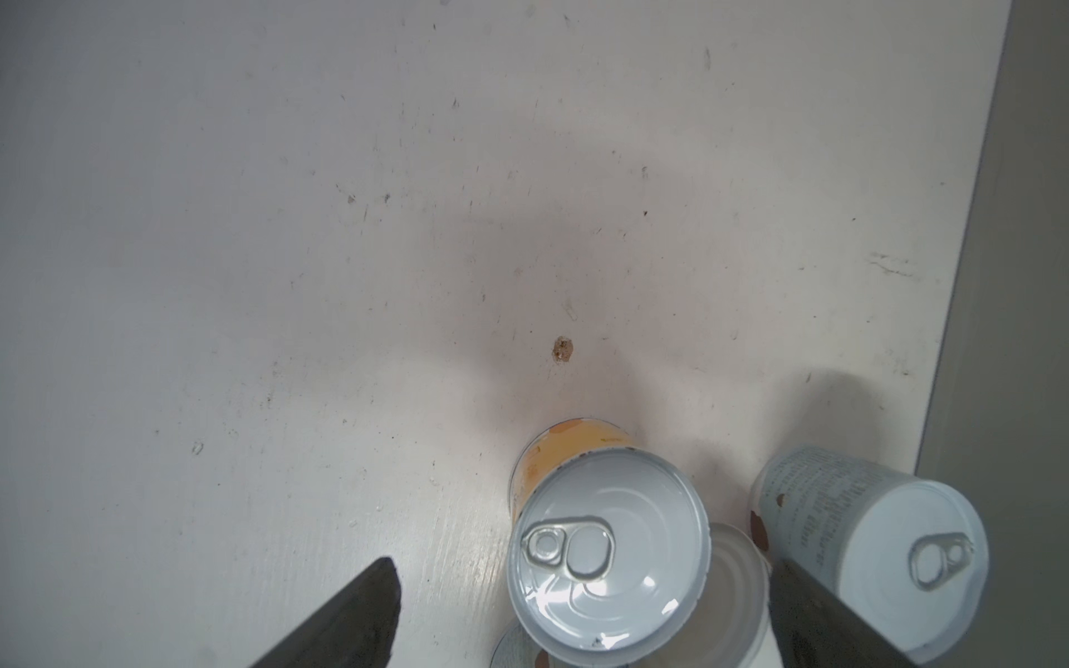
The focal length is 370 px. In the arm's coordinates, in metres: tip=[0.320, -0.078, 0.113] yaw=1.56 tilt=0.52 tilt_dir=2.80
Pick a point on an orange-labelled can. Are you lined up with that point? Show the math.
Orange-labelled can: at (607, 538)
Where the gripper would land: (554, 530)
Gap right in the picture ≈ 0.018 m
Gap up in the picture ≈ -0.003 m
Picture right, in the arm's axes = (cos(yaw), sin(yaw)) = (cos(1.56), sin(1.56)) = (0.011, 1.000)
Picture up, in the arm's axes = (-sin(yaw), cos(yaw)) = (-1.000, 0.011)
Move = gap right · picture right + gap up · picture up = 0.018 · (0.011, 1.000) + (-0.003) · (-1.000, 0.011) = (0.003, 0.018) m
New position = tip + move = (0.320, -0.078) + (0.003, 0.018) = (0.323, -0.060) m
Length of the move = √(0.003² + 0.018²) = 0.018 m
Lined up (within 0.02 m)? 0.018 < 0.02, so yes
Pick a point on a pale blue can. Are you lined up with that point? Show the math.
Pale blue can: at (867, 550)
Where the gripper would land: (554, 530)
Gap right in the picture ≈ 0.132 m
Gap up in the picture ≈ -0.021 m
Picture right, in the arm's axes = (cos(yaw), sin(yaw)) = (cos(1.56), sin(1.56)) = (0.011, 1.000)
Picture up, in the arm's axes = (-sin(yaw), cos(yaw)) = (-1.000, 0.011)
Move = gap right · picture right + gap up · picture up = 0.132 · (0.011, 1.000) + (-0.021) · (-1.000, 0.011) = (0.022, 0.132) m
New position = tip + move = (0.320, -0.078) + (0.022, 0.132) = (0.342, 0.054) m
Length of the move = √(0.022² + 0.132²) = 0.134 m
Lined up (within 0.02 m)? 0.134 ≥ 0.02, so no
